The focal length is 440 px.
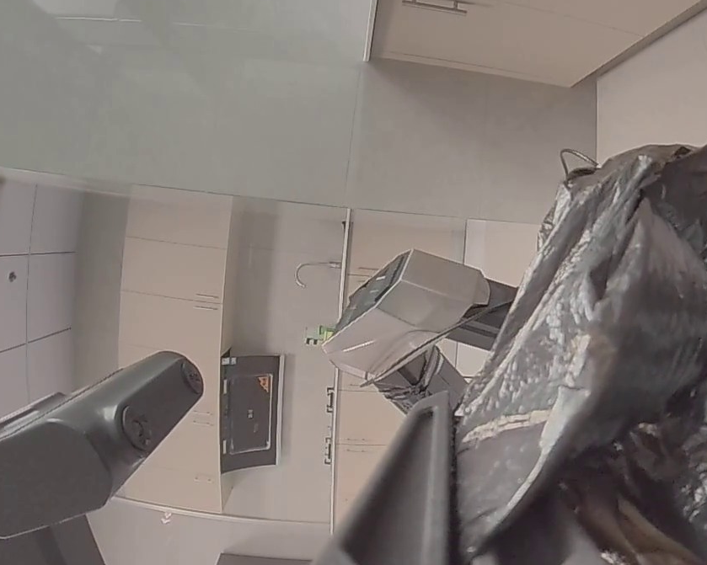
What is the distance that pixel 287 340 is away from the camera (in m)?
3.203

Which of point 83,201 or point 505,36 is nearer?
point 505,36

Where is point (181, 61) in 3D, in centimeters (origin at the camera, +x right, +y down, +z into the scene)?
(-52.9, -61.1, 115.3)

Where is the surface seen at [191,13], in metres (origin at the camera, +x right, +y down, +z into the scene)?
(-0.522, -0.765, 1.135)

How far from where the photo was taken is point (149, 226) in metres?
2.832

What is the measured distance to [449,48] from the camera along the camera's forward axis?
106.2cm

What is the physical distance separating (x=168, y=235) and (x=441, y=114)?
7.253 feet

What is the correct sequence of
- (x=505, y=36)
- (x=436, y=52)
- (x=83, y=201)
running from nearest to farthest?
(x=505, y=36) < (x=436, y=52) < (x=83, y=201)

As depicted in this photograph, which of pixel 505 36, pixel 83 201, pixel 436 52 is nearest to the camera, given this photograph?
pixel 505 36

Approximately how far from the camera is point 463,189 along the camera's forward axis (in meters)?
1.232

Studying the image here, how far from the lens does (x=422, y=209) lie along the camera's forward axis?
1226 mm

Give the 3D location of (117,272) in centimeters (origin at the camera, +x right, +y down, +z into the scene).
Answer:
(-168.5, -1.2, 305.0)

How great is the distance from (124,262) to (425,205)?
2.386 meters

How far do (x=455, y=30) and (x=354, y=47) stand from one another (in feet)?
1.139

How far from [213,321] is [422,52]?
2292 millimetres

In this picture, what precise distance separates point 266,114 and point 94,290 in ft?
8.391

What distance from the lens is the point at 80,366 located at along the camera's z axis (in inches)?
120.69

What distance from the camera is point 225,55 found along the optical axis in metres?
1.158

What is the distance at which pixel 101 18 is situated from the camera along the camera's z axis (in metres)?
1.125

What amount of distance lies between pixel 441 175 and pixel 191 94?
76.8cm

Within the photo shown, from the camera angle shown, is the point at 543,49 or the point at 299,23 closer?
the point at 543,49

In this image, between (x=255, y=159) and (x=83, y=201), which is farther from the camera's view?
(x=83, y=201)

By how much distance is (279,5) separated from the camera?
1145 mm
